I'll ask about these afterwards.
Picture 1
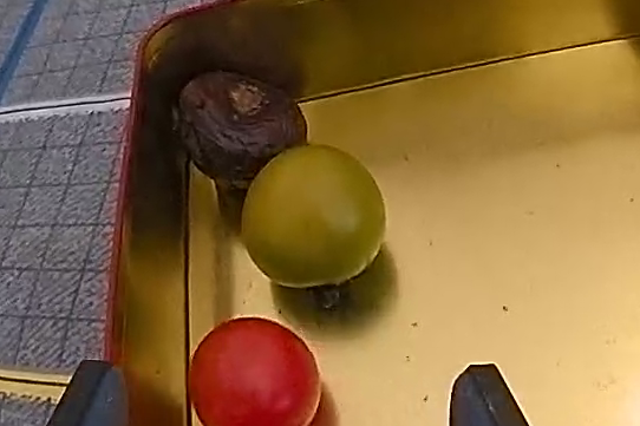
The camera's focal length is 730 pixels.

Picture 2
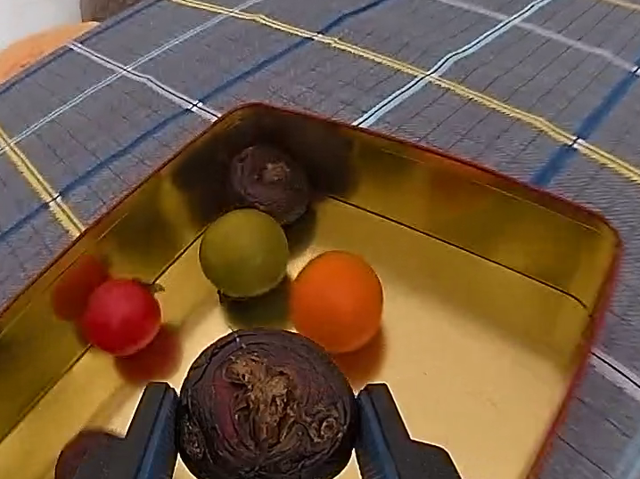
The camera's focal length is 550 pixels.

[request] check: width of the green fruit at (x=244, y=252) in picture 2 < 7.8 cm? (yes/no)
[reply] yes
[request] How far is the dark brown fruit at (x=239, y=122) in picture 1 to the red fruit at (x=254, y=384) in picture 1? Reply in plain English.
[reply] The distance is about 7.8 cm.
